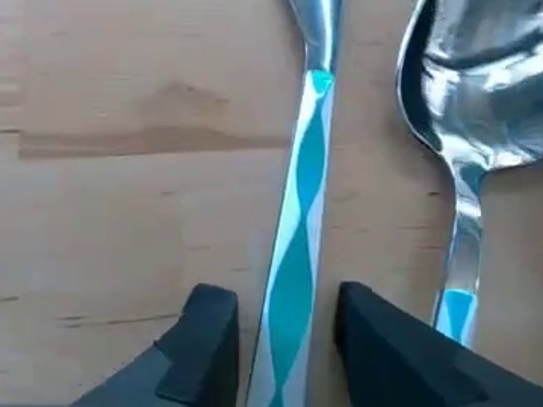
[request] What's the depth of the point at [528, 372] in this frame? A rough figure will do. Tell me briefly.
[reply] The camera is separated from the point at [528, 372] by 11 centimeters.
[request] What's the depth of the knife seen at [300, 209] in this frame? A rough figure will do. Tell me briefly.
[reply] The camera is separated from the knife seen at [300, 209] by 11 centimeters.
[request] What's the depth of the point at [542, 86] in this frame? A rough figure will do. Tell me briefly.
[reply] The camera is separated from the point at [542, 86] by 11 centimeters.
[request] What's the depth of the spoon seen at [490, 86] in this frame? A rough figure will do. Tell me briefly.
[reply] The camera is separated from the spoon seen at [490, 86] by 11 centimeters.
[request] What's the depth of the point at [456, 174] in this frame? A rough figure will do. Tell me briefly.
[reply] The camera is separated from the point at [456, 174] by 11 centimeters.
